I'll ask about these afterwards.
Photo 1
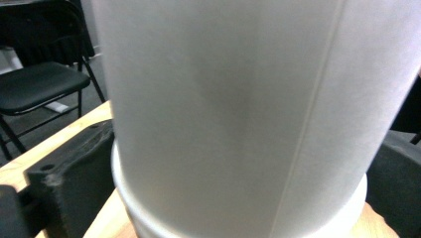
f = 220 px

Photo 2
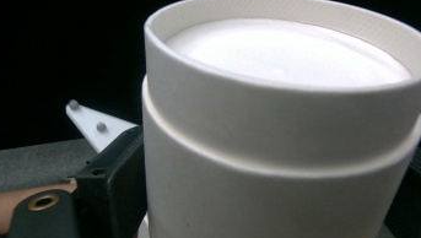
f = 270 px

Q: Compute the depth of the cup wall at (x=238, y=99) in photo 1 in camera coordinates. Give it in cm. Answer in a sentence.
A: The cup wall at (x=238, y=99) in photo 1 lies at roughly 3.8cm from the camera.
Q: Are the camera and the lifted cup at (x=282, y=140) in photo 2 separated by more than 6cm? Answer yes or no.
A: no
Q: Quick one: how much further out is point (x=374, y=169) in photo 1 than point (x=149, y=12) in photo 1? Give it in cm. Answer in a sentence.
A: Point (x=374, y=169) in photo 1 is farther from the camera than point (x=149, y=12) in photo 1 by 3.4cm.
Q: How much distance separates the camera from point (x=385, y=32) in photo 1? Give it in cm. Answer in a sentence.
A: The camera is separated from point (x=385, y=32) in photo 1 by 3.4cm.
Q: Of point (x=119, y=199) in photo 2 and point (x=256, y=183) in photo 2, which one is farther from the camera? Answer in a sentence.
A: Measured from the camera, the farther of point (x=256, y=183) in photo 2 and point (x=119, y=199) in photo 2 is point (x=119, y=199) in photo 2.
